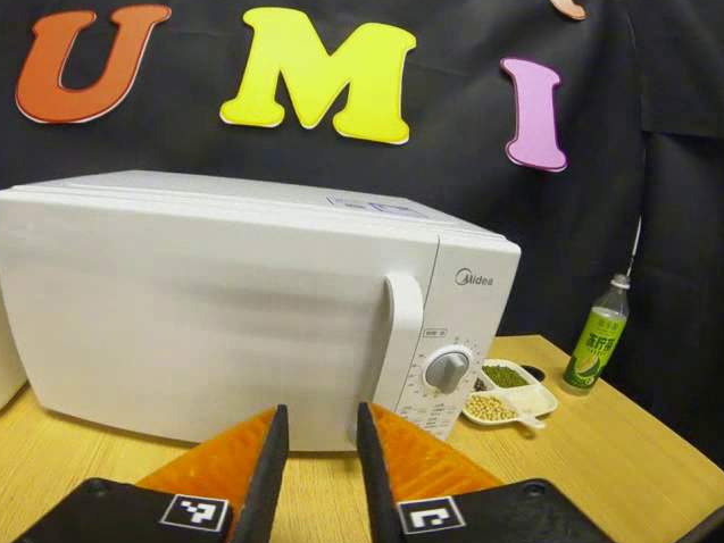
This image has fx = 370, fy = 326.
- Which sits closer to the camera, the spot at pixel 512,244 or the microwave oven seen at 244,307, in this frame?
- the microwave oven seen at 244,307
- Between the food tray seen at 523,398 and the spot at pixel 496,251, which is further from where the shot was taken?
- the food tray seen at 523,398
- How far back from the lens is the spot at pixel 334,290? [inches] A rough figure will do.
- 9 inches
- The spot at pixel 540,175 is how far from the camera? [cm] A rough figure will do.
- 65 centimeters
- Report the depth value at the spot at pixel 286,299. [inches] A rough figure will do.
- 8 inches
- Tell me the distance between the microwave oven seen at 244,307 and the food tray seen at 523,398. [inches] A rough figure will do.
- 15 inches
